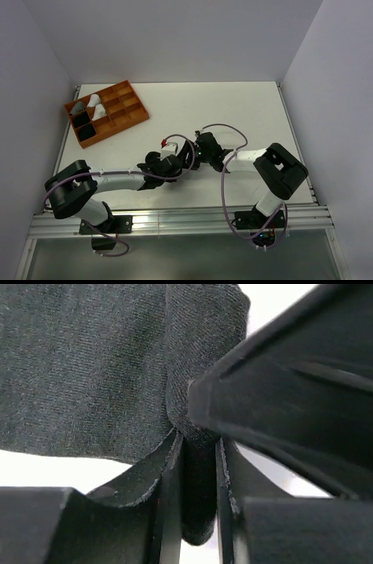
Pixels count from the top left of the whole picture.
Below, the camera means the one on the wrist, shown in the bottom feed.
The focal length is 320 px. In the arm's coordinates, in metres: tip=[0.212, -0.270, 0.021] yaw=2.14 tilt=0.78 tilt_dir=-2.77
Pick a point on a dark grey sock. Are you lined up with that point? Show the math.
Dark grey sock: at (61, 353)
Where the gripper would land, going straight down: (202, 433)
Offset right in the image ≈ -0.063 m
Offset up in the image ≈ 0.037 m
Image right, in the arm's axes = (cos(yaw), sin(yaw)) = (cos(2.14), sin(2.14)) = (-0.539, 0.842)
Image up, in the arm's axes = (-sin(yaw), cos(yaw)) = (-0.842, -0.539)
Move = offset right × image right + offset up × image up = -0.063 × (-0.539, 0.842) + 0.037 × (-0.842, -0.539) = (0.003, -0.073) m
New position = tip + move = (0.212, -0.270) + (0.003, -0.073) = (0.215, -0.343) m
Length of the move = √(0.003² + (-0.073)²) = 0.073 m
Lined up (within 0.02 m)? 0.073 ≥ 0.02, so no
